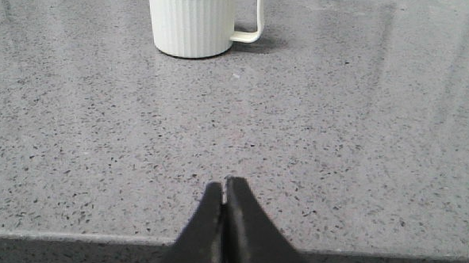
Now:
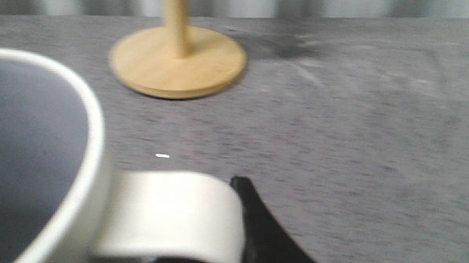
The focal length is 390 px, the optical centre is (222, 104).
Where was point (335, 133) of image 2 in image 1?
out of view
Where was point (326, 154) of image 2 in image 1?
[274, 3]
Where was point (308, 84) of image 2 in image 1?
out of view
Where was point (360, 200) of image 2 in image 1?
[287, 13]
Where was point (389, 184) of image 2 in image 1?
[304, 10]
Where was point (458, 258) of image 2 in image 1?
[328, 25]
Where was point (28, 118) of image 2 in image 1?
out of view
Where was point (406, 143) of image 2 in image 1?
[320, 0]
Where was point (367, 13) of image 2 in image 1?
out of view
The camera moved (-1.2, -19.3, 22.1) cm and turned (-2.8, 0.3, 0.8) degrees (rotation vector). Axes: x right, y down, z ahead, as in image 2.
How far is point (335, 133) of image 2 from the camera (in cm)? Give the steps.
Match in image 1: out of view, so can't triangulate
Depth by eye ≈ 30.2 cm
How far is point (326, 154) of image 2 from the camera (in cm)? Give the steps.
Match in image 1: (274, 3)
Lens distortion: small
Without the rotation = (274, 3) rotated by (2.8, -0.3, -0.8) degrees = (271, -18)
Shift in y = -18 - 154 = -172 px
Pixels from centre = -18 - 104 = -122 px
Depth = (focal length * move down - pixels from centre * move ahead) / shift = (390 * (-19.3) - (-122) * 22.1) / (-172) = (-7527 - (-2696.2)) / (-172) = -4830.8 / (-172) = 28.1 cm
